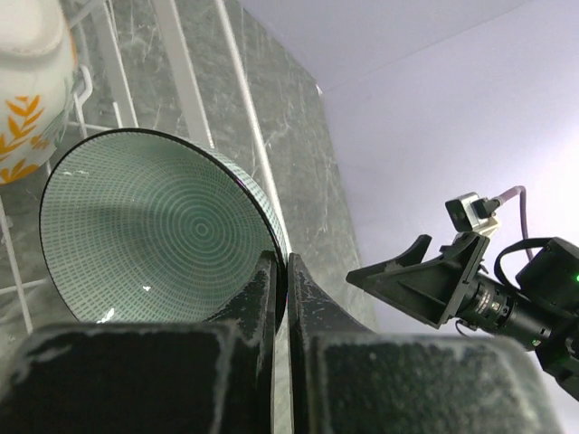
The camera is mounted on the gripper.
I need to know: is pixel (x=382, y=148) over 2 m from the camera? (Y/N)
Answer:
N
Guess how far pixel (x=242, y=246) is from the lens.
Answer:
~0.172 m
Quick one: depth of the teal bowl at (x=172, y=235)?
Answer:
~0.182 m
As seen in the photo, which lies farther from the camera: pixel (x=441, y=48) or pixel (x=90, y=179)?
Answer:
Pixel (x=441, y=48)
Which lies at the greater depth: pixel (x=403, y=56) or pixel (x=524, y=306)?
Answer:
Pixel (x=403, y=56)
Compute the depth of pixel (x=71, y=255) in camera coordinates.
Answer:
~0.162 m
